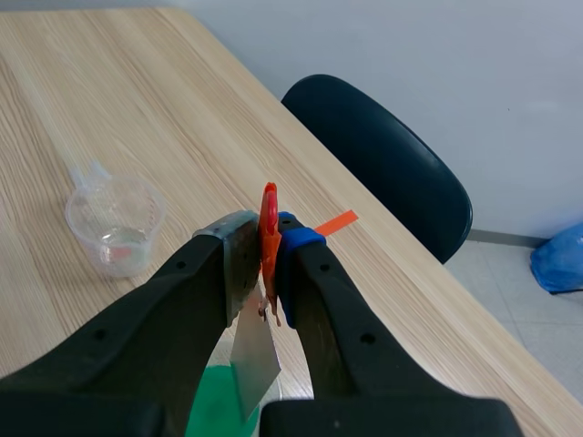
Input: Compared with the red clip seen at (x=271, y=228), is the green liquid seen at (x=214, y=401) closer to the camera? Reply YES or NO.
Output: NO
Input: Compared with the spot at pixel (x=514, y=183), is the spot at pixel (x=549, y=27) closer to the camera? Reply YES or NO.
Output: YES
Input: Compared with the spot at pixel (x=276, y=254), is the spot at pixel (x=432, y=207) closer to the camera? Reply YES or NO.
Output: NO
